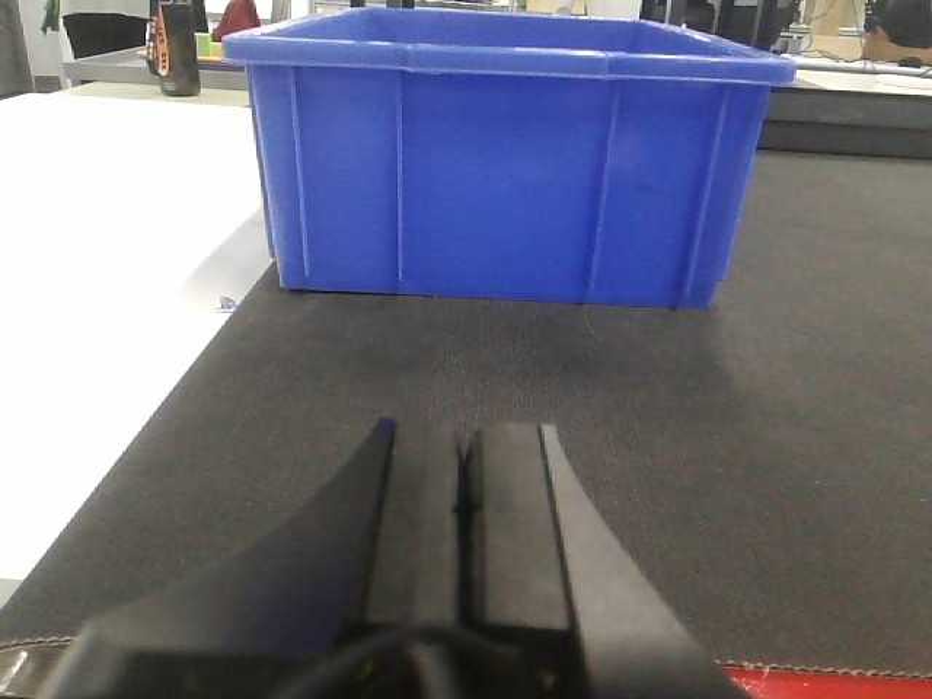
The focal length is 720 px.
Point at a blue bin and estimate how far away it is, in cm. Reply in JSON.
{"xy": [503, 162], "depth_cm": 46.8}
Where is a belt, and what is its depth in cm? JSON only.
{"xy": [730, 436], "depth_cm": 37.3}
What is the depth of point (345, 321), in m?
0.479
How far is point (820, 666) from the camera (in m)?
0.248
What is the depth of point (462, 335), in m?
0.464
